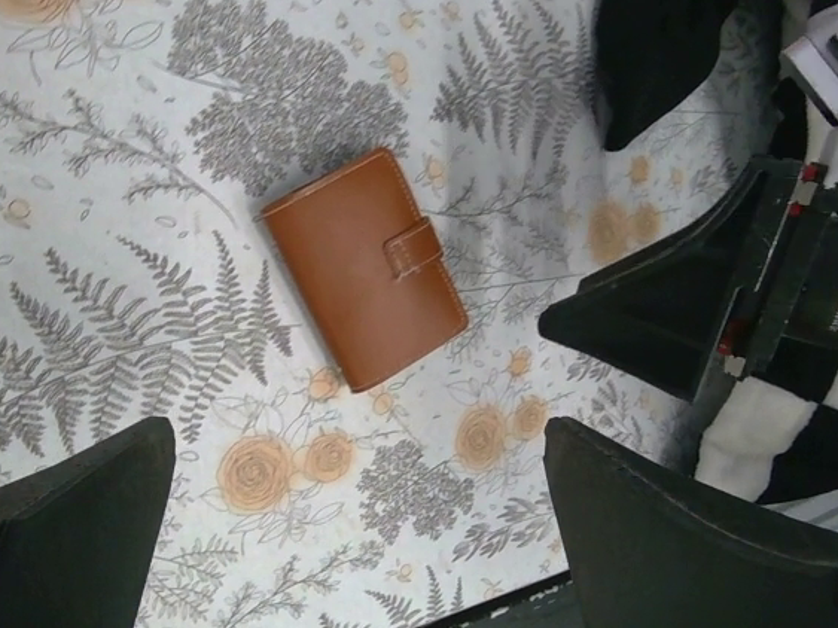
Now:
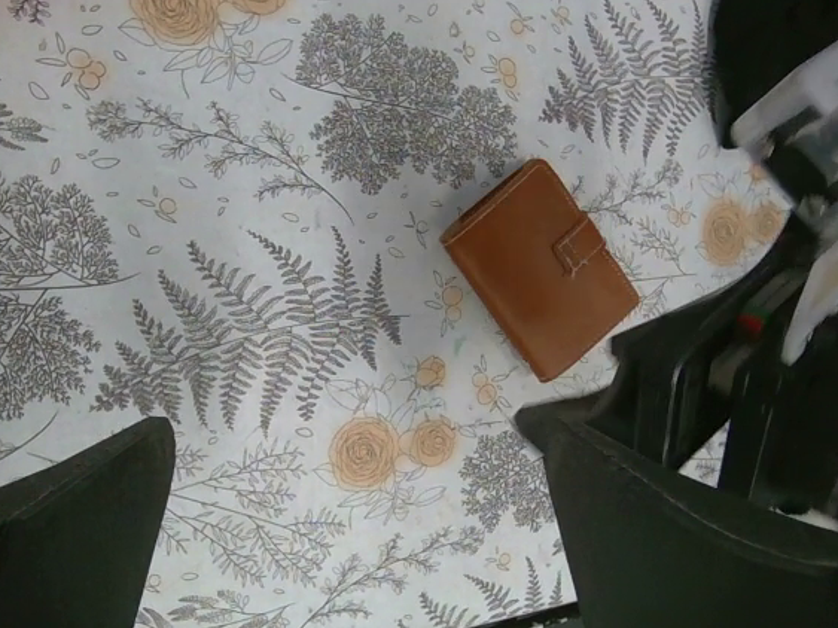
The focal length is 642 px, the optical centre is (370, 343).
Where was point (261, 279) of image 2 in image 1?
[134, 290]
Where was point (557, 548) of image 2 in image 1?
[457, 554]
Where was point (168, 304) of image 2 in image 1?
[24, 321]
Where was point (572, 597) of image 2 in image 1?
[475, 601]
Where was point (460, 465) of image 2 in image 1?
[358, 478]
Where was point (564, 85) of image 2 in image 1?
[455, 83]
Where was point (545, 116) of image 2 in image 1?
[436, 115]
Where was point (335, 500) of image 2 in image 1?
[226, 527]
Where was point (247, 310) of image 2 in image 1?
[119, 325]
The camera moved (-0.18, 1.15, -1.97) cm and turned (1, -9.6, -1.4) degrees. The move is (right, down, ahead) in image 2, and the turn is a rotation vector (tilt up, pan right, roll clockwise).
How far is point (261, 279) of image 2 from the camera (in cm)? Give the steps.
Same point in image 1: (134, 290)
Lens distortion: small
With the camera's turn undone = (134, 290) rotated by (-1, 9.6, 1.4) degrees = (251, 299)
Disparity in y = 299 − 279 = 20 px
Pixels from centre = 299 − 343 = -44 px
Depth = (focal length × move down − pixels from centre × move ahead) ÷ disparity = (642 × 1.15 − (-44) × (-1.97)) ÷ 20 = (738.3 − 86.68) ÷ 20 = 651.62 ÷ 20 = 32.6 cm
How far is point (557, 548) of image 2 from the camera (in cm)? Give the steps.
Same point in image 1: (457, 554)
Lens distortion: small
With the camera's turn undone = (457, 554) rotated by (-1, 9.6, 1.4) degrees = (565, 578)
Disparity in y = 578 − 548 = 30 px
Pixels from centre = 578 − 343 = 235 px
Depth = (focal length × move down − pixels from centre × move ahead) ÷ disparity = (642 × 1.15 − 235 × (-1.97)) ÷ 30 = (738.3 − (-462.95)) ÷ 30 = 1201.25 ÷ 30 = 40.0 cm
